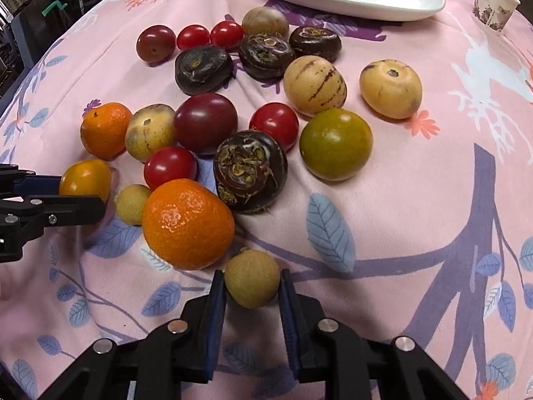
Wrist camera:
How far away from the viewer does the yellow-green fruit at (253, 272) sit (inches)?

4.1

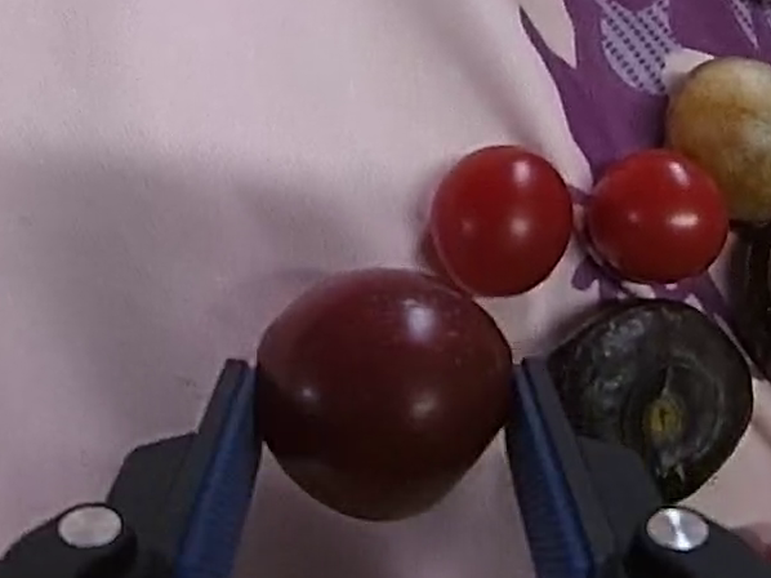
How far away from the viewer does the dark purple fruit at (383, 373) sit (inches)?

4.3

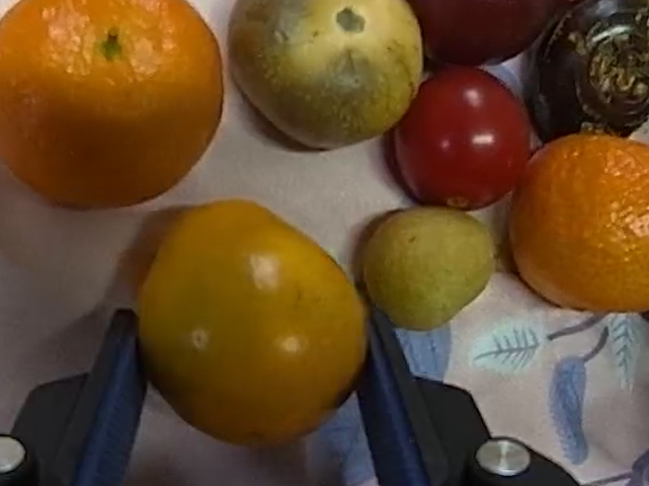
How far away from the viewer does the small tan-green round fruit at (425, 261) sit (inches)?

5.2

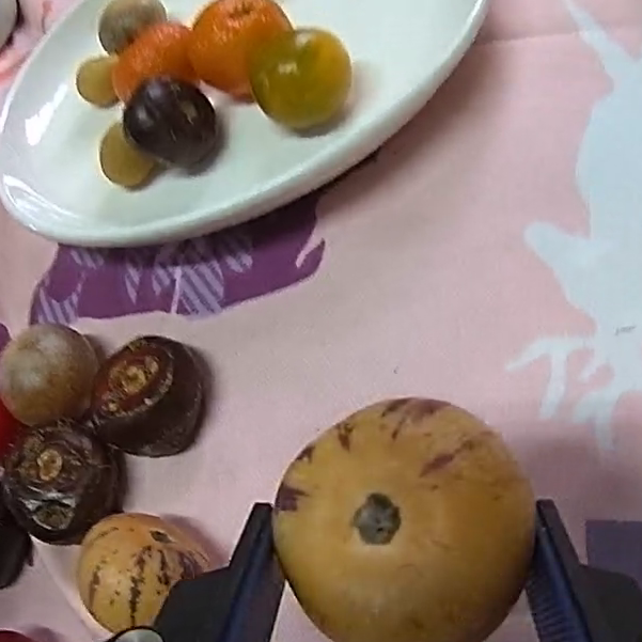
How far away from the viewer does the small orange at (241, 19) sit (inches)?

9.5

